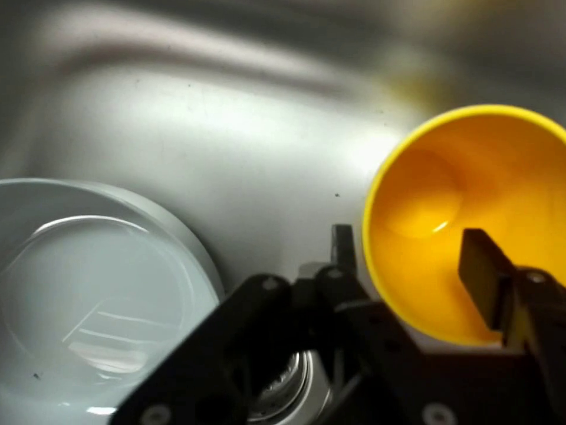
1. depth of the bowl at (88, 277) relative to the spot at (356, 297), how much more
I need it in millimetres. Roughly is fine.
approximately 175 mm
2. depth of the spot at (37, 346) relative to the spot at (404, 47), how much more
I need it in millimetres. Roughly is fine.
approximately 39 mm
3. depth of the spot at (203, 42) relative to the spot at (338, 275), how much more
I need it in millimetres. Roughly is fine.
approximately 138 mm
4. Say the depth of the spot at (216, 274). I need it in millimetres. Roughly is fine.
approximately 266 mm
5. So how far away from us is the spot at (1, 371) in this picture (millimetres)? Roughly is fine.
approximately 283 mm
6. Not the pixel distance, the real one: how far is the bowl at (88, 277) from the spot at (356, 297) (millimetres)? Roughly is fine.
approximately 226 mm
